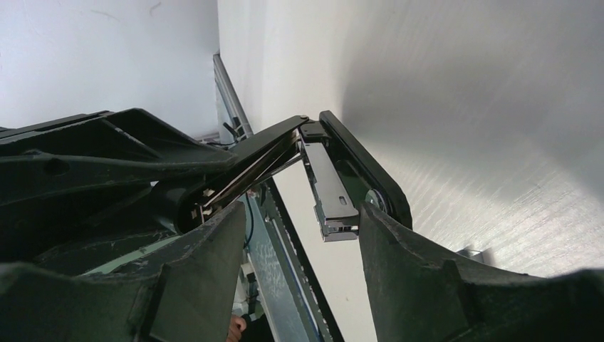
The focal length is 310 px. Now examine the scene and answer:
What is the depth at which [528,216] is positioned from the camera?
0.14 meters

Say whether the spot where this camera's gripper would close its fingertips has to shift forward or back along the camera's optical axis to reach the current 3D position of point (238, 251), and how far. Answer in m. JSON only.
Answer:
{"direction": "back", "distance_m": 0.021}

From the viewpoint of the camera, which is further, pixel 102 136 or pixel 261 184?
pixel 261 184

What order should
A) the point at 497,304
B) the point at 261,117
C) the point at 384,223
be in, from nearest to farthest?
1. the point at 497,304
2. the point at 384,223
3. the point at 261,117

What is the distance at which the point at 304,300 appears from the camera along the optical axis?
0.50 meters

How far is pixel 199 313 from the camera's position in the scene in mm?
80

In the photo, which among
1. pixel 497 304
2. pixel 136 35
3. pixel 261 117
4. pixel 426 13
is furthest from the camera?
pixel 136 35

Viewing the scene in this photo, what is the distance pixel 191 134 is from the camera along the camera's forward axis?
3.055 ft

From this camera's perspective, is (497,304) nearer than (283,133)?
Yes

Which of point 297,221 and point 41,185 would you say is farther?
point 297,221

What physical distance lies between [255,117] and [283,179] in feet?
0.45

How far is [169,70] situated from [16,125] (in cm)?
35.8

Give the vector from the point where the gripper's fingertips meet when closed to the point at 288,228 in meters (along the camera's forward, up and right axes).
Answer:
(0.353, -0.076, -0.026)

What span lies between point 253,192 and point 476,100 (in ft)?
1.72

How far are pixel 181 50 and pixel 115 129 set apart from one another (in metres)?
0.63

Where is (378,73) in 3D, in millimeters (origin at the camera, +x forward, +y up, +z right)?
(207, 66, 50)

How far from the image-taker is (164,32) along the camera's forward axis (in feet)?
2.19

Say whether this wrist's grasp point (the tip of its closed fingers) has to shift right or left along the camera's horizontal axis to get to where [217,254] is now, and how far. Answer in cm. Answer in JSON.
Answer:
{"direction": "left", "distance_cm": 2.6}

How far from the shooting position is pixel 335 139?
20.4cm

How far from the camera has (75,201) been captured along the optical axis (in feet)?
0.54

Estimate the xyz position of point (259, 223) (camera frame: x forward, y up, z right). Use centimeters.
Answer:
(68.5, -11.6, -10.1)

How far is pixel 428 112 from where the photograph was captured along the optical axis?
175mm

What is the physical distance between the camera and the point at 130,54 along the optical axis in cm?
67.3

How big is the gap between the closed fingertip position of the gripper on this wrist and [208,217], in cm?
5.0

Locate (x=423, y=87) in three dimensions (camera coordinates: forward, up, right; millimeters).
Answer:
(174, 47, 67)

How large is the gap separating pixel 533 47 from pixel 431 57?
52 mm

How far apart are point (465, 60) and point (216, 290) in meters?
0.15
